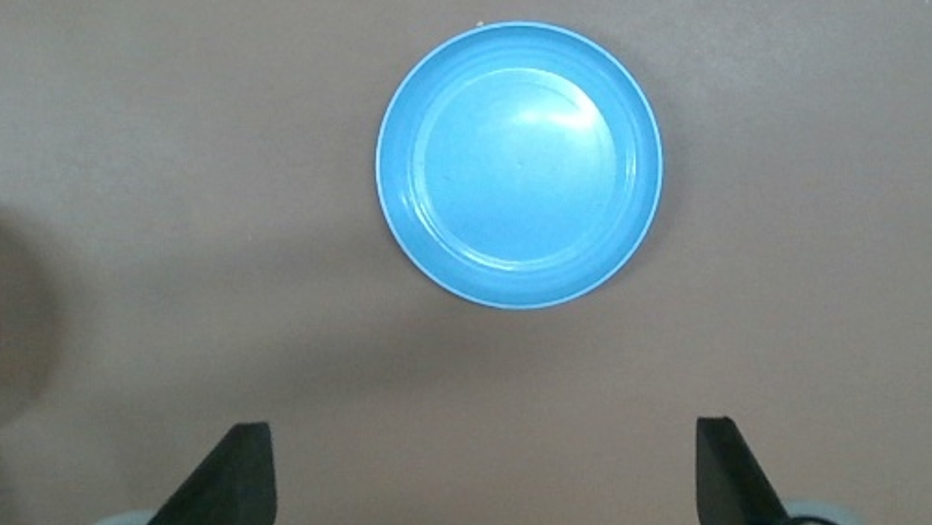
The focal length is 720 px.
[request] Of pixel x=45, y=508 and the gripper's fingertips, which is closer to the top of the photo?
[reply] the gripper's fingertips
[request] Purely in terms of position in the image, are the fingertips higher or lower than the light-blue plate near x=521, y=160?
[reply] lower
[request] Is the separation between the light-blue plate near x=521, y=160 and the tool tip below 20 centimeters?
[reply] no
